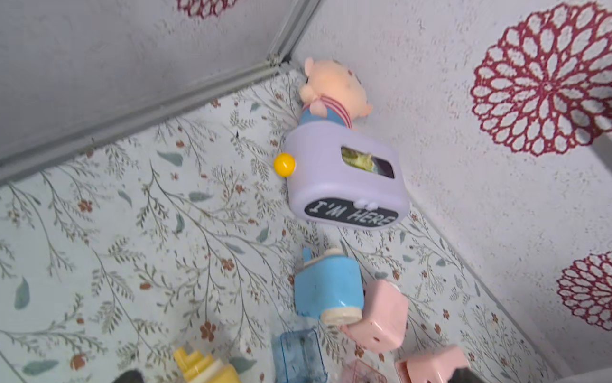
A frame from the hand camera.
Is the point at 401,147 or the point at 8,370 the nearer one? The point at 8,370
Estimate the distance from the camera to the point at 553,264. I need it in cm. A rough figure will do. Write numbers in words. Fifty-nine centimetres
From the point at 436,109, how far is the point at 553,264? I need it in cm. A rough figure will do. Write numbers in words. Thirty-five centimetres
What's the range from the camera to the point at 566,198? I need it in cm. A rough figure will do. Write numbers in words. Fifty-four centimetres
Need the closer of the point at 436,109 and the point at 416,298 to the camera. The point at 416,298
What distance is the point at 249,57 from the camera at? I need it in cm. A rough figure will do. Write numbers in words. Sixty-two centimetres
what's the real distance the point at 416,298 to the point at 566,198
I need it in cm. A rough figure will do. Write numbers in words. Thirty-one centimetres
